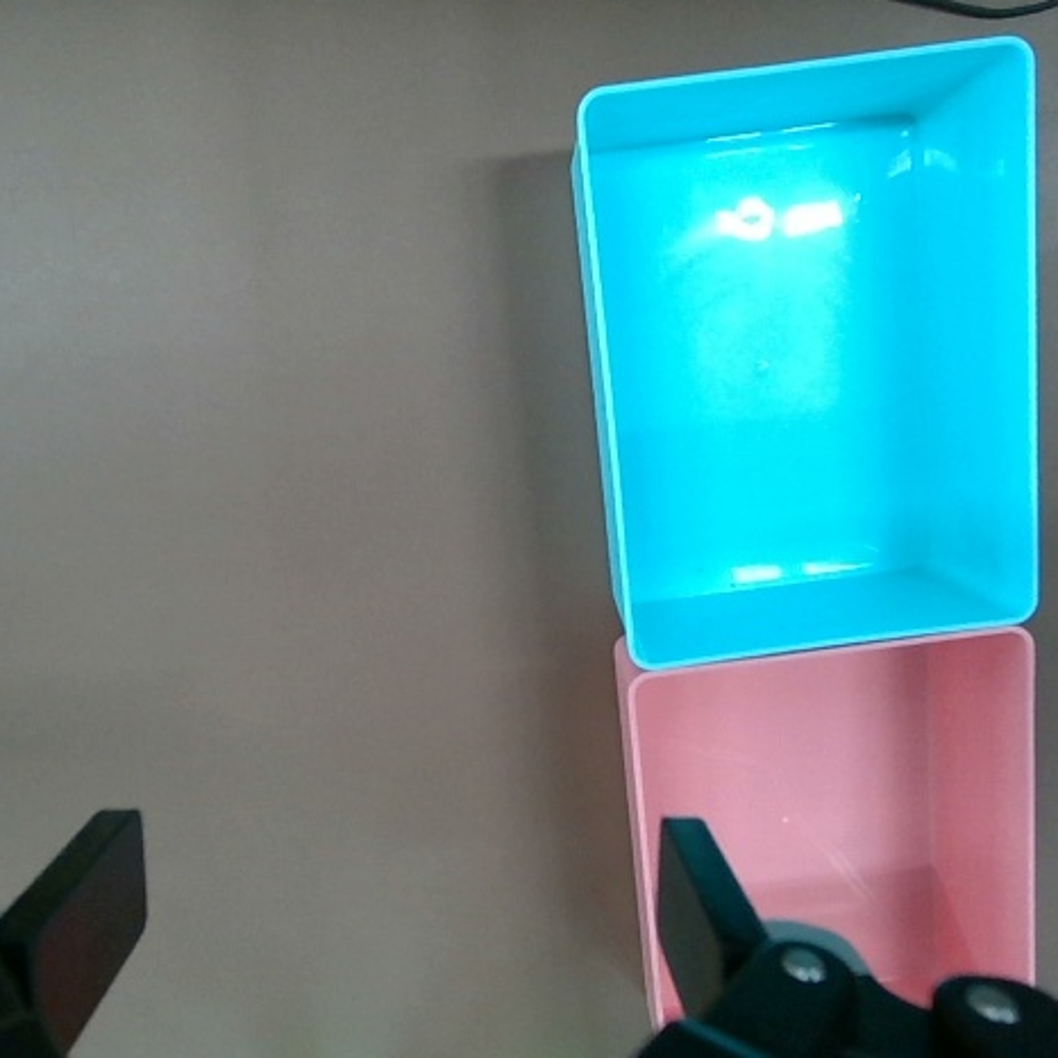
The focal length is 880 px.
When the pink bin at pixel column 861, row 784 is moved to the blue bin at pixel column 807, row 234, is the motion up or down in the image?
Up.
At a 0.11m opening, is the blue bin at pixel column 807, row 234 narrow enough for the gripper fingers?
No.
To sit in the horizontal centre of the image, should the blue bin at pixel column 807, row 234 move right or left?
Left.
